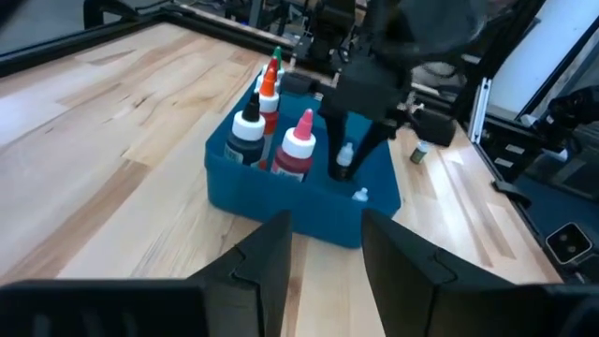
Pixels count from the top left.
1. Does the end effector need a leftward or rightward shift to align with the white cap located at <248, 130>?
left
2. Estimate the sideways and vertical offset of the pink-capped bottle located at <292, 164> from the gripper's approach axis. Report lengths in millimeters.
19 left / 29 down
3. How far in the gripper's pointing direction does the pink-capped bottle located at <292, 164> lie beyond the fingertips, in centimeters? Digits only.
15.4
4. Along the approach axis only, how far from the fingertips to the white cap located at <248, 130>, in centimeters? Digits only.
15.8
